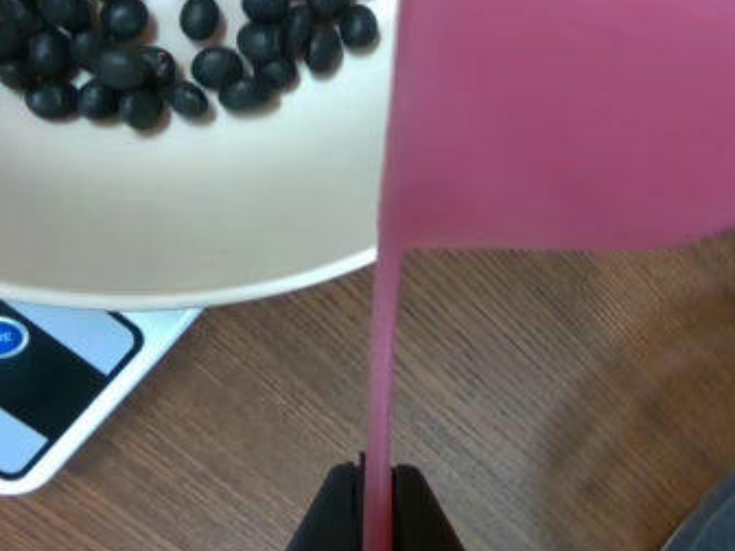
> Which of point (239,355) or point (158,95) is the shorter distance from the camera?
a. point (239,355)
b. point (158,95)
b.
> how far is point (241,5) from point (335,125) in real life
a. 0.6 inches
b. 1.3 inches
b.
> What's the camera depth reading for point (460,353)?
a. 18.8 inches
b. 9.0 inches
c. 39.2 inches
b.
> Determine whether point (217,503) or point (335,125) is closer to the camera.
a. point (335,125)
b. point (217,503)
a.
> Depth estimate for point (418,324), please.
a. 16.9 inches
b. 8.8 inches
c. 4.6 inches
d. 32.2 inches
b.
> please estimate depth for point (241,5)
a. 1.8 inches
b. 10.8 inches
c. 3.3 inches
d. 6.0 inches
d.
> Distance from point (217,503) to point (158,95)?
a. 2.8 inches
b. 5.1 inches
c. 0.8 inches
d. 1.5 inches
b.
